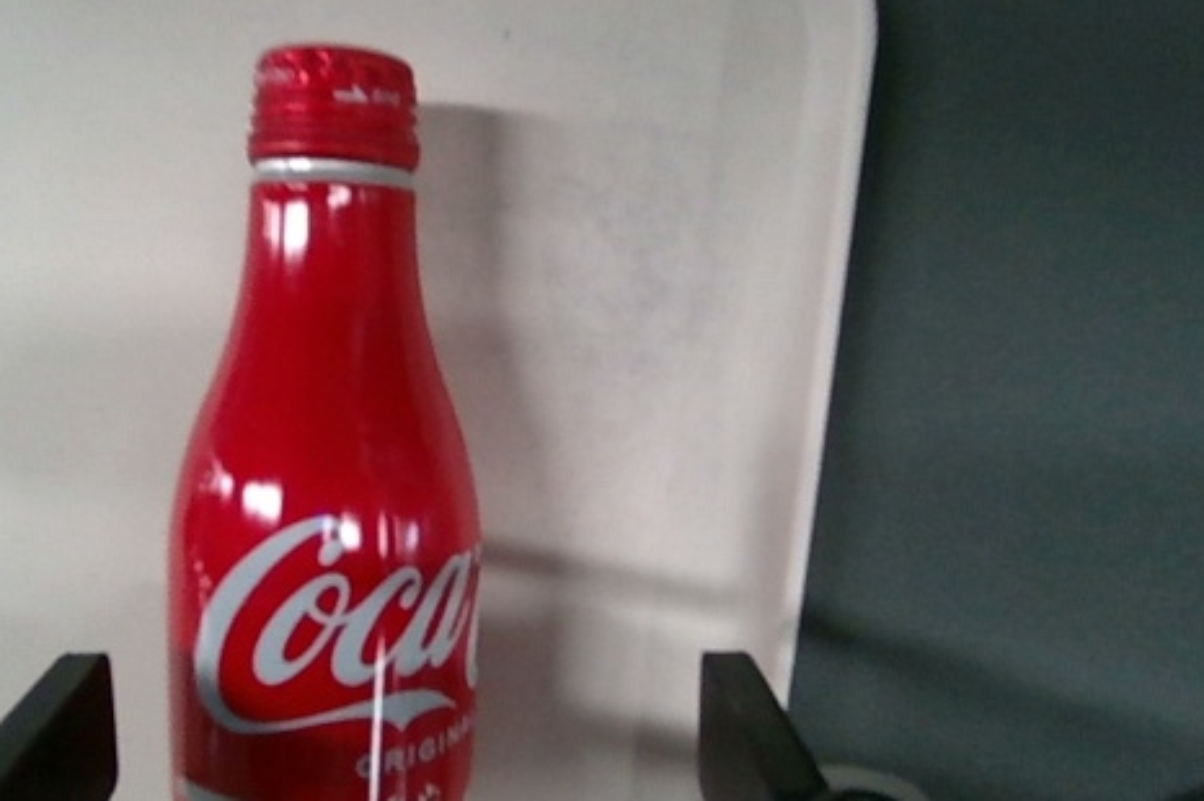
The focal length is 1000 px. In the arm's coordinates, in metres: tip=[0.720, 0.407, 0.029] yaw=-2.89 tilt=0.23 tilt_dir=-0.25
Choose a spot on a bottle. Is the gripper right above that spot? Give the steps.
Bottle: at (324, 523)
Going straight down, the gripper lands at: (396, 671)
Offset right in the image: about -0.006 m
Offset up in the image: about 0.026 m
Image right, in the arm's axes = (cos(yaw), sin(yaw)) = (cos(-2.89), sin(-2.89)) = (-0.969, -0.249)
Image up, in the arm's axes = (-sin(yaw), cos(yaw)) = (0.249, -0.969)
Move = offset right * image right + offset up * image up = -0.006 * (-0.969, -0.249) + 0.026 * (0.249, -0.969) = (0.012, -0.024) m
Goal = tip + move = (0.720, 0.407) + (0.012, -0.024) = (0.732, 0.383) m
Distance to move = sqrt(0.012^2 + (-0.024)^2) = 0.027 m
Lined up (within 0.02 m)? 0.027 >= 0.02, so no
